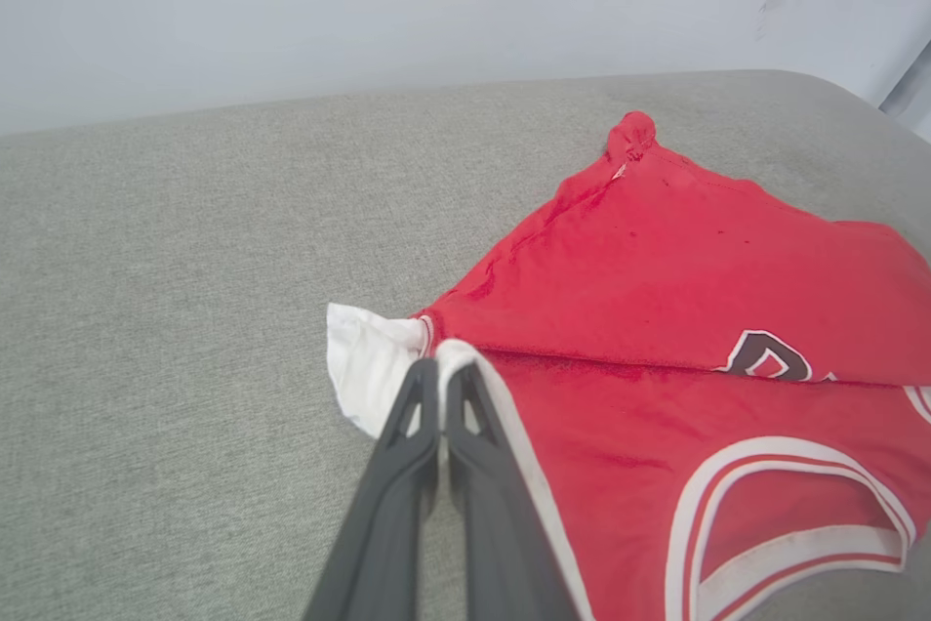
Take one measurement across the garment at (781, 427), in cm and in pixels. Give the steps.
Physical size ≈ 27.9 cm
Opposite edges: (555, 197), (905, 553)
Size in the image = √((905 - 555)² + (553 - 197)²) = 499 px
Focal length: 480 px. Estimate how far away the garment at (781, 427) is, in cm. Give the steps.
Depth = focal length · physical size / size in the image = 480 · 27.9 / 499 = 26.8 cm
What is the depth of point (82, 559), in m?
0.182
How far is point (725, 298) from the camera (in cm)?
29.1
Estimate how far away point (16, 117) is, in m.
0.476
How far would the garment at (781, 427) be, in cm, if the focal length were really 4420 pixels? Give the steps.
Depth = focal length · physical size / size in the image = 4420 · 27.9 / 499 = 247.1 cm
